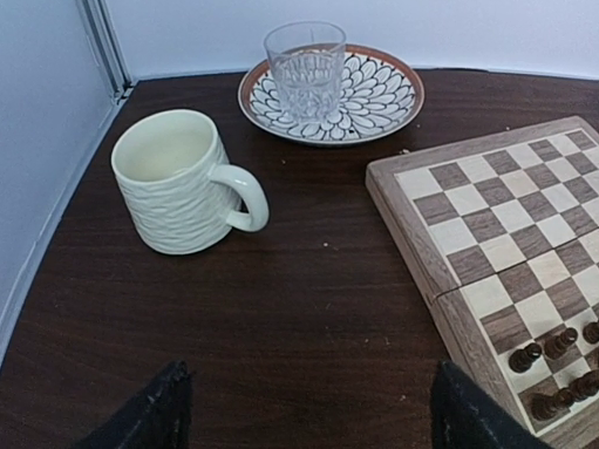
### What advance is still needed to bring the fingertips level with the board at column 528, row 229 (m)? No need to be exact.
0.19 metres

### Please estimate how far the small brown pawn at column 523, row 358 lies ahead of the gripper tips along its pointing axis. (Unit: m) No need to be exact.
0.08 metres

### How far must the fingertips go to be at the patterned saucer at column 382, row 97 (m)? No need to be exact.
0.40 metres

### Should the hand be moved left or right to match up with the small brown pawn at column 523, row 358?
right

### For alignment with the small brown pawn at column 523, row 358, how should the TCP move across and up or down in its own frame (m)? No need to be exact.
0.13 metres right; 0.10 metres down

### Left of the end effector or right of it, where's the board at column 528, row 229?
right

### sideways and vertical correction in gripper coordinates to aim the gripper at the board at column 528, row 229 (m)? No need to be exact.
0.18 metres right; 0.07 metres down

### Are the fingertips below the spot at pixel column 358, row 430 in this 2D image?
no

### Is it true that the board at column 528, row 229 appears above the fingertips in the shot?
yes

